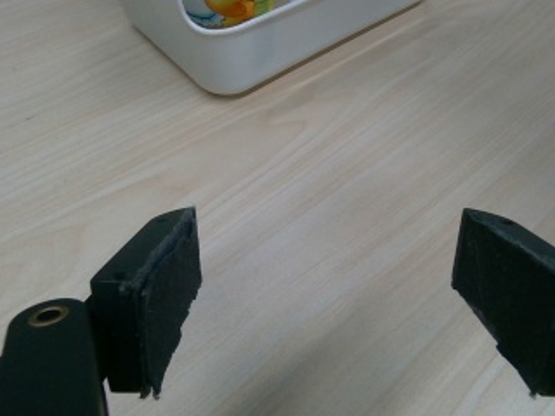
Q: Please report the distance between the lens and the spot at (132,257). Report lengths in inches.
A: Depth: 3.0 inches.
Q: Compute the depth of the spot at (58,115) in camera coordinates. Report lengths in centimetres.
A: Its depth is about 23.3 centimetres.
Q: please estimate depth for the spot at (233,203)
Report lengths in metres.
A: Approximately 0.196 metres.
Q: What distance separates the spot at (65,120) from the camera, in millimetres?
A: Roughly 230 millimetres from the viewpoint.
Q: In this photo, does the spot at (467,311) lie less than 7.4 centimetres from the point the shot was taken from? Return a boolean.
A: False
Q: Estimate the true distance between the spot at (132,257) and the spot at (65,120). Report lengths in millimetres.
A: It comes to 194 millimetres.
